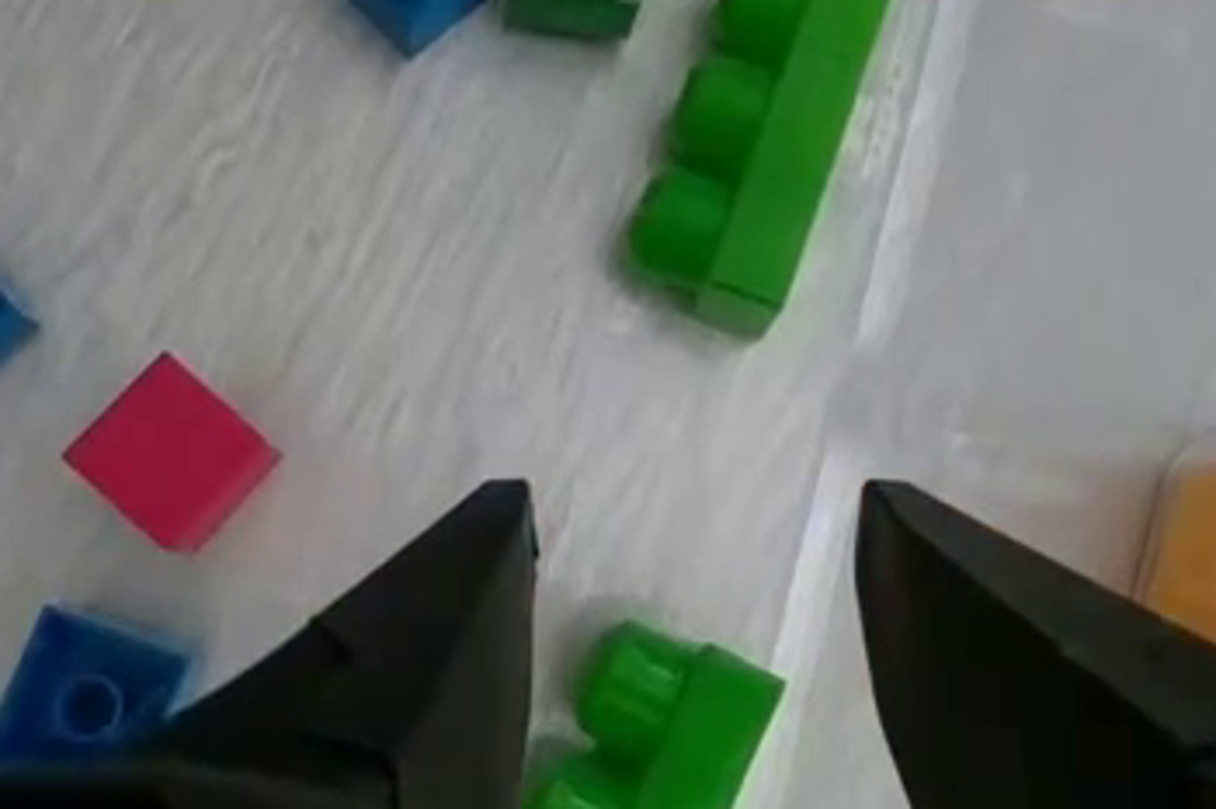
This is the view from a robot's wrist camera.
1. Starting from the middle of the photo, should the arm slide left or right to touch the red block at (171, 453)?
Left
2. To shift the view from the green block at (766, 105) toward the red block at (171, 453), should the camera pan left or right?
Left
